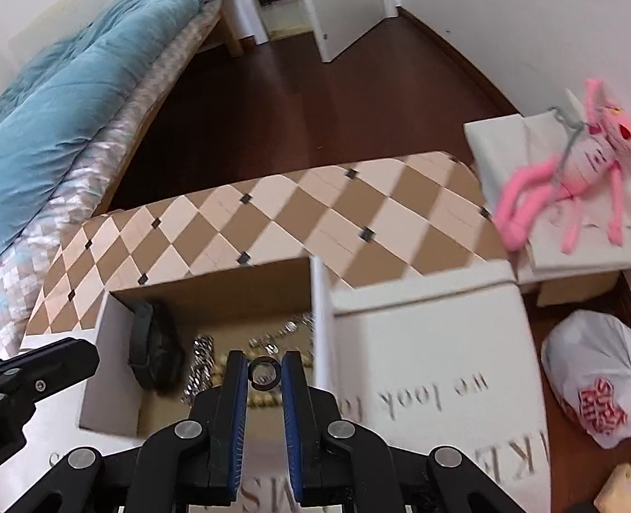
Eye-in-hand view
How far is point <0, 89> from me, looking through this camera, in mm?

1506

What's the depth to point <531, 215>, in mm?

558

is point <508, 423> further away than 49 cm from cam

no

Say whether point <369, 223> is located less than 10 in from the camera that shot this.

no

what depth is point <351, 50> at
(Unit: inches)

63.1

